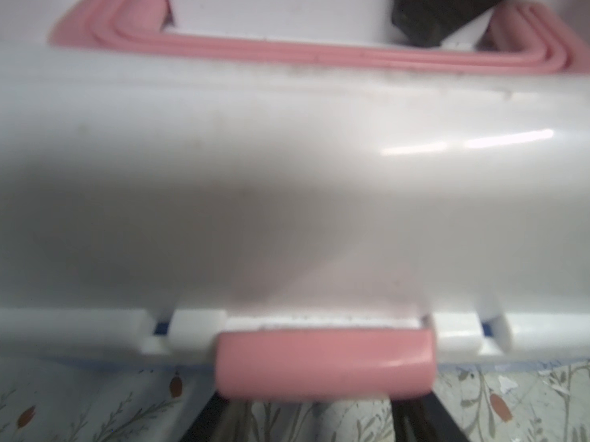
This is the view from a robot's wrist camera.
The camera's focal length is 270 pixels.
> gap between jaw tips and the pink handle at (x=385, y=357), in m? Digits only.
0.046
